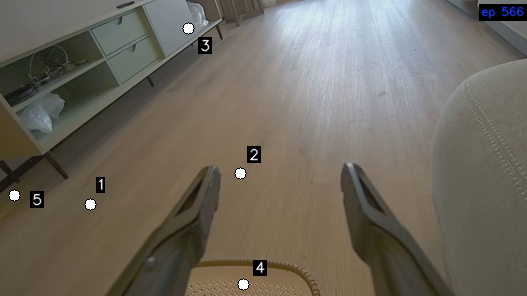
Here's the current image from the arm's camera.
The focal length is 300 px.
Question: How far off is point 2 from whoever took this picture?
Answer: 96.4 cm

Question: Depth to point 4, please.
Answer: 50.5 cm

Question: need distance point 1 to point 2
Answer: 55.9 cm

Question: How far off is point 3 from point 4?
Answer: 191.8 cm

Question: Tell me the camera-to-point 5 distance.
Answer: 132.5 cm

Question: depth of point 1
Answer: 109.4 cm

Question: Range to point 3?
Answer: 204.1 cm

